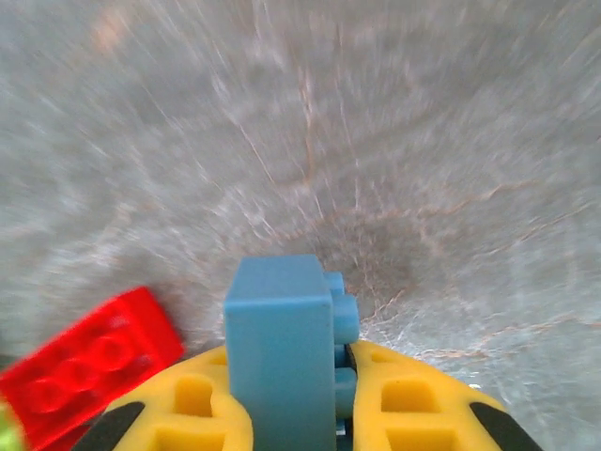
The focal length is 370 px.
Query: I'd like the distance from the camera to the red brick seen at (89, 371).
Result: 14cm
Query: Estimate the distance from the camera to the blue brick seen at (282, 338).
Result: 6cm
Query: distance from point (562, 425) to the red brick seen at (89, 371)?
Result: 18cm
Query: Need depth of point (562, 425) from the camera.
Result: 13cm
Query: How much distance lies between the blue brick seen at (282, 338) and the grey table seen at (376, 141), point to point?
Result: 9cm
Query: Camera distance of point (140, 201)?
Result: 15cm
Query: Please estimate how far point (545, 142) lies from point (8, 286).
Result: 22cm
